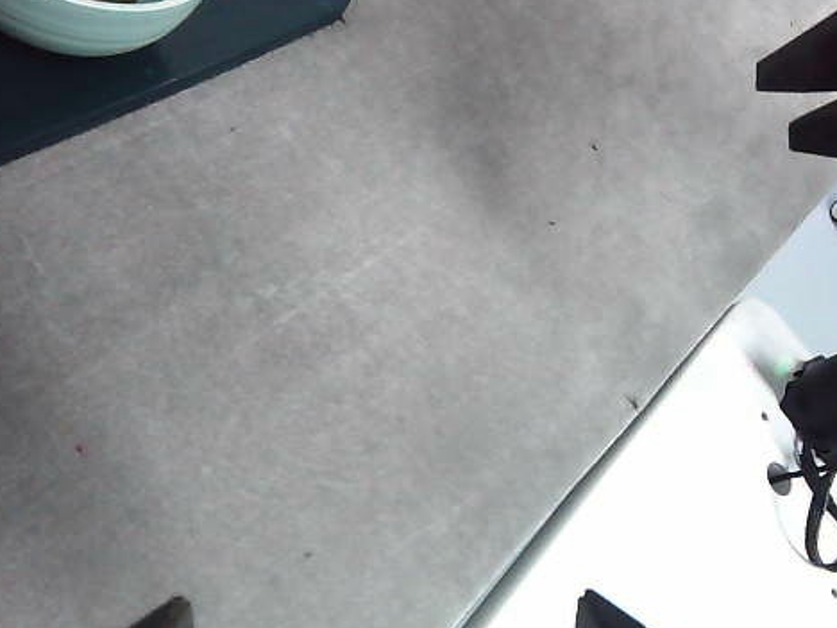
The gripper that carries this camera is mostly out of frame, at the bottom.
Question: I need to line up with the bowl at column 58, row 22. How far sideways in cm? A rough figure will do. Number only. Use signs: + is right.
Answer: -12

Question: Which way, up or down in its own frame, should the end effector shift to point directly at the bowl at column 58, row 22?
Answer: up

